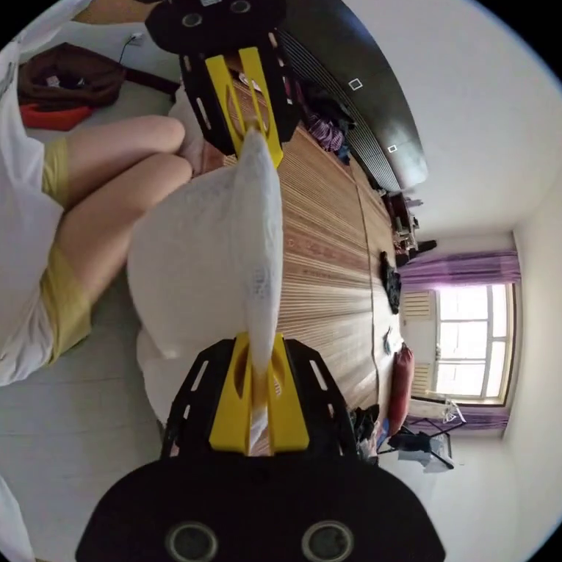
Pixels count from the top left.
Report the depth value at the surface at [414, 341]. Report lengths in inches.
219.6
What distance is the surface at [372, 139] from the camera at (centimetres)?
205.7
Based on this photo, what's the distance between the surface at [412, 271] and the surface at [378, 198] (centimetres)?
381.8
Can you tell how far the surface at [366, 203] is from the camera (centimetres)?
212.4
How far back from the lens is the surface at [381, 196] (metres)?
3.135
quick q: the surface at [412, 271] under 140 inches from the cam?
no
